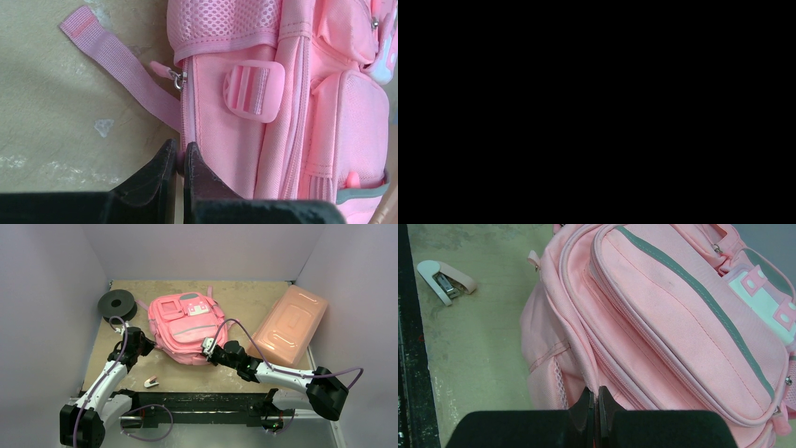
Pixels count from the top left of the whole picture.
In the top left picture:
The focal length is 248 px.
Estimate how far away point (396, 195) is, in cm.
44.9
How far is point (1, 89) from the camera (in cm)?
16.8
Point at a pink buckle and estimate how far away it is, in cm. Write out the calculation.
Location: (252, 91)
Opposite edges: (223, 85), (282, 94)
Size in pixels = sqrt((282 - 223)**2 + (94 - 85)**2) = 60 px
True size ~ 3.6 cm
Distance = focal length * true size / size in pixels = 248 * 3.6 / 60 = 14.9 cm
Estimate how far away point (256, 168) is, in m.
0.153
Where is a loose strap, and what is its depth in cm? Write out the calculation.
Location: (120, 63)
Opposite edges: (117, 80), (138, 60)
Size in pixels = sqrt((138 - 117)**2 + (80 - 60)**2) = 29 px
True size ~ 2.5 cm
Distance = focal length * true size / size in pixels = 248 * 2.5 / 29 = 21.4 cm
